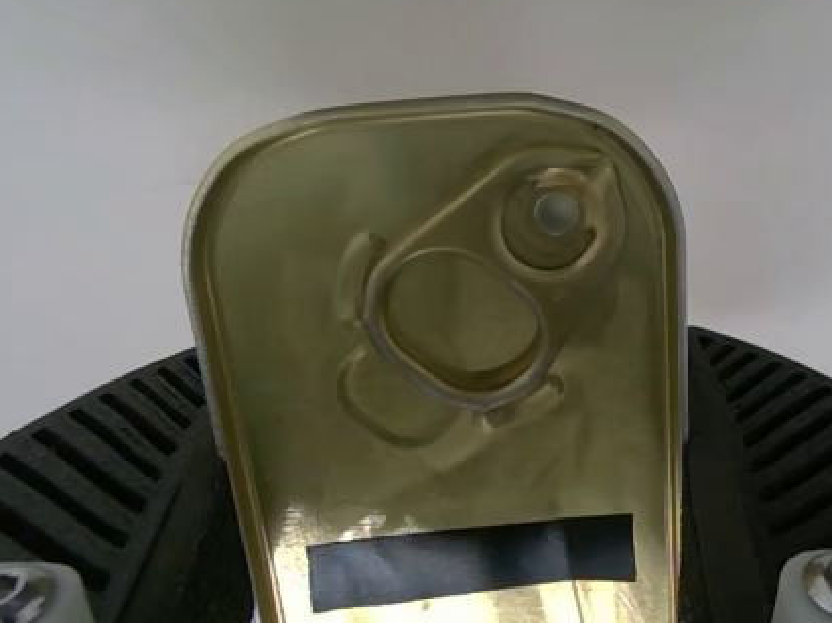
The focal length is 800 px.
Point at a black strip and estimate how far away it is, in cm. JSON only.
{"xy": [380, 571], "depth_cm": 9.4}
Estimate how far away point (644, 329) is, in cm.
9.2
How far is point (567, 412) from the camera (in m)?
0.093
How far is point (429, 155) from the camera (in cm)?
8.6
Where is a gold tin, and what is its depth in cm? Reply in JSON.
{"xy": [435, 283], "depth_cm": 8.9}
